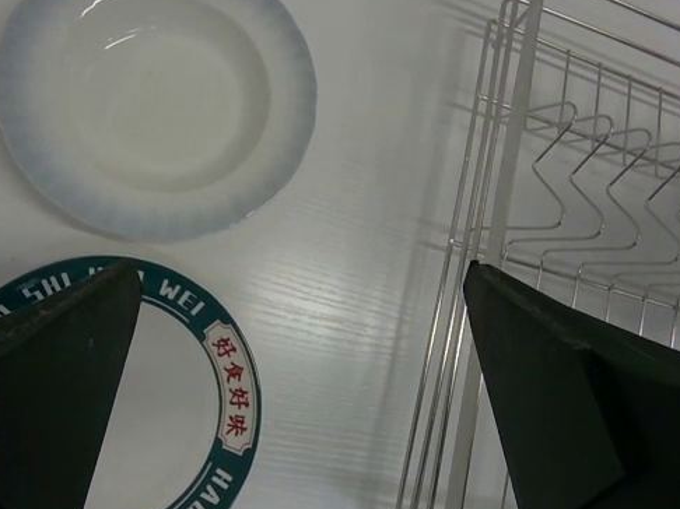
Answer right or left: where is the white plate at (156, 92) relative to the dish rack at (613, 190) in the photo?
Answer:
Left.
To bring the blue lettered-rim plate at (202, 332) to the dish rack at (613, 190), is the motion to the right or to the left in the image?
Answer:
Right.
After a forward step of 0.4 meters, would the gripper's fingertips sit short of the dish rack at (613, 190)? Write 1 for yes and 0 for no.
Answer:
0
